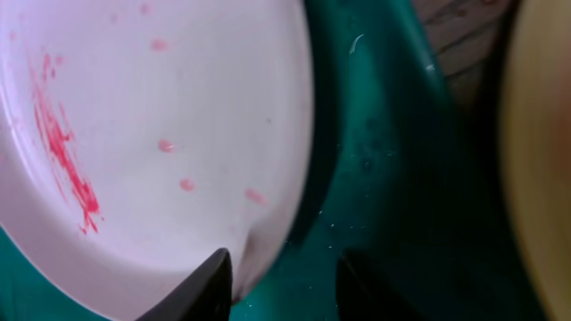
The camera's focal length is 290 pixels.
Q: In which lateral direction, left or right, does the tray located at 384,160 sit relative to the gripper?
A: Right.
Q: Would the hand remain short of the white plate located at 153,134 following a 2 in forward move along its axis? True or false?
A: False.
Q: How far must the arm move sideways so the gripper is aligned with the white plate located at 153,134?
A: Left 2 in.
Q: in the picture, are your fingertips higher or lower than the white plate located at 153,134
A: Lower.
